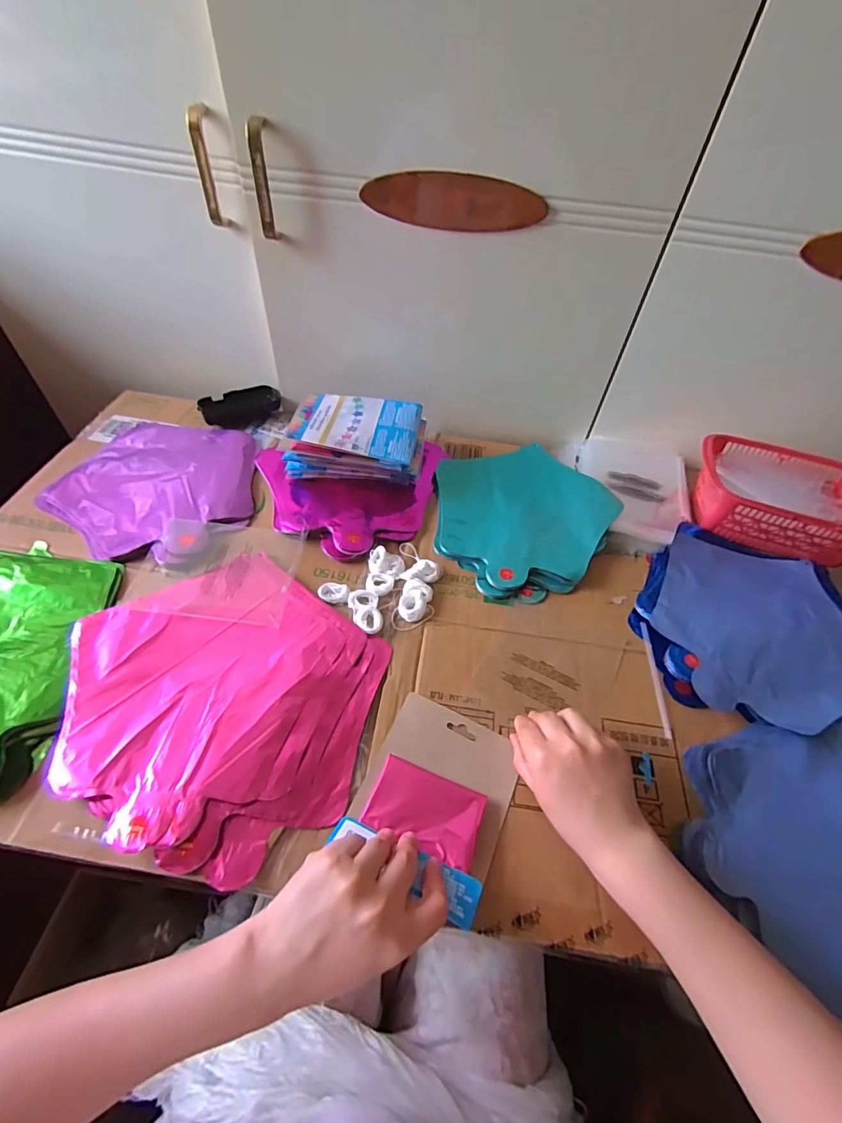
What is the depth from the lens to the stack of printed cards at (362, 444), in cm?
60.1
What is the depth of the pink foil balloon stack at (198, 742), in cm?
41.1
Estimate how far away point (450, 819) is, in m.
0.361
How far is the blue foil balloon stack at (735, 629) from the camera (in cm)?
48.9
